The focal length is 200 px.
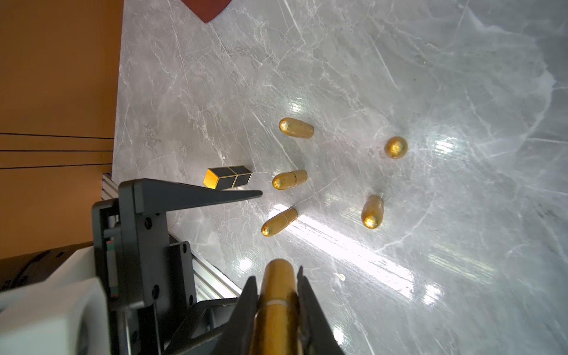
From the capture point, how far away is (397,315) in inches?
9.21

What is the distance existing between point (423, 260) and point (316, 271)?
0.420ft

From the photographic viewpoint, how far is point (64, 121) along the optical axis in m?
0.473

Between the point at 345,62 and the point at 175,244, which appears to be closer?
the point at 175,244

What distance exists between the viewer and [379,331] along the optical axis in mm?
245

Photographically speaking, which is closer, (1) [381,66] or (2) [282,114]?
(1) [381,66]

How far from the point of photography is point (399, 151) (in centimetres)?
16.2

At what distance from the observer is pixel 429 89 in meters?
0.204

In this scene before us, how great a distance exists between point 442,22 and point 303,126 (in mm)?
163

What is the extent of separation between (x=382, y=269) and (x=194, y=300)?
0.683 feet

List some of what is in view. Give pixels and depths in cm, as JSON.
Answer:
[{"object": "square black case", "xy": [228, 181], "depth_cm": 28.0}, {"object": "spares", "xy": [296, 127], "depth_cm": 22.0}]

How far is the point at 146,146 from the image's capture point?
0.465 meters

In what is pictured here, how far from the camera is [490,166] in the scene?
0.610 ft

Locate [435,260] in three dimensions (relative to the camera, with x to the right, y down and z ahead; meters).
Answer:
(0.168, 0.087, 0.212)

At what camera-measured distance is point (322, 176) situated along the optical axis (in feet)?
0.873

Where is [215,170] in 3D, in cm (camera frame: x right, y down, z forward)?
(-8.4, -0.4, 26.9)

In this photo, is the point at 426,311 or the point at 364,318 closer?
the point at 426,311

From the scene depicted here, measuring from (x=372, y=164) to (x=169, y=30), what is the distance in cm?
44.6
